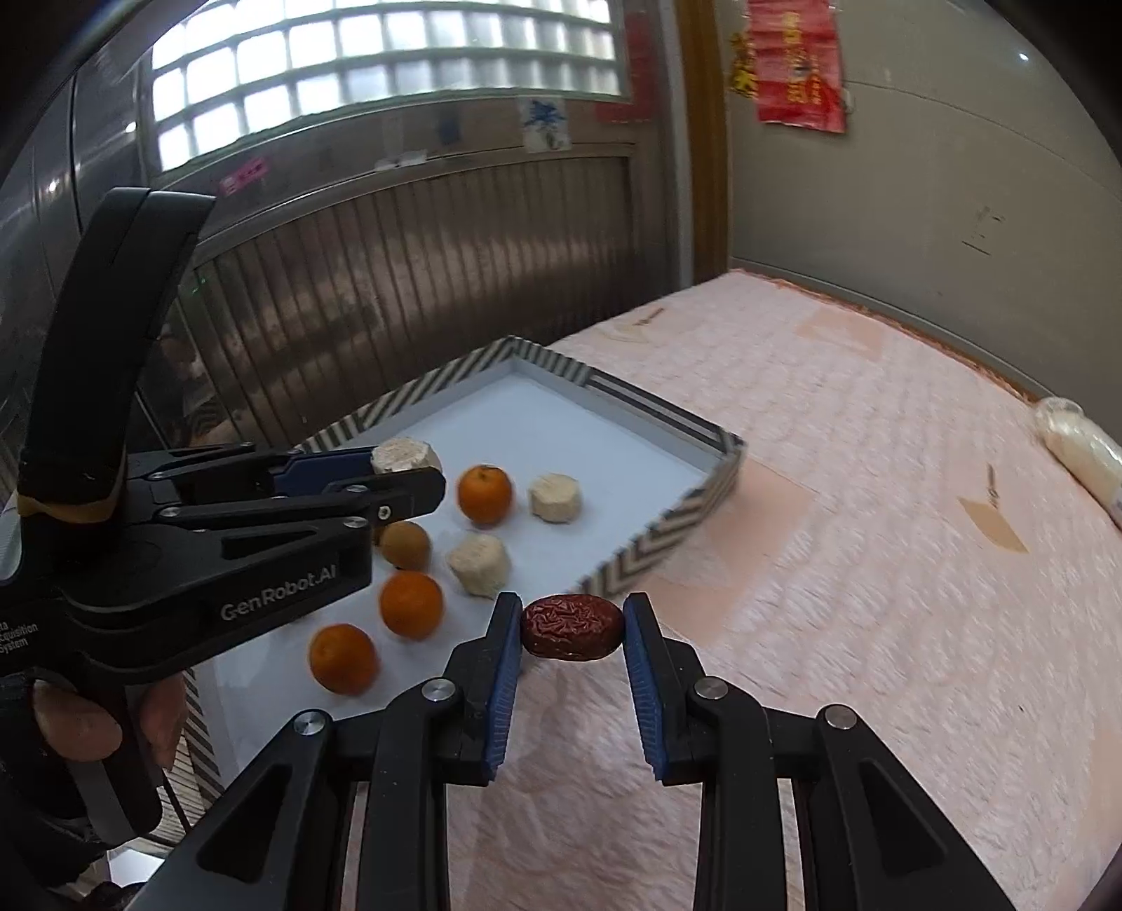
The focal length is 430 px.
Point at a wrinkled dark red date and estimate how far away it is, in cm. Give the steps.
Location: (570, 628)
Endpoints: (572, 594), (572, 659)
Size in the image = 659 - 594 = 65 px
Real size: about 1.8 cm
Distance from the camera = focal length * real size / size in the image = 430 * 1.8 / 65 = 11.9 cm
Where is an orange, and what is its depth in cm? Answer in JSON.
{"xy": [411, 599], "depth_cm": 18.4}
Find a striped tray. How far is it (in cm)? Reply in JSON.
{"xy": [605, 393], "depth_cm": 29.4}
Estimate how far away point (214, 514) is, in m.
0.088
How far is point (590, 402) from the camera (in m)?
0.310
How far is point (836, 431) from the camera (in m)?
0.279
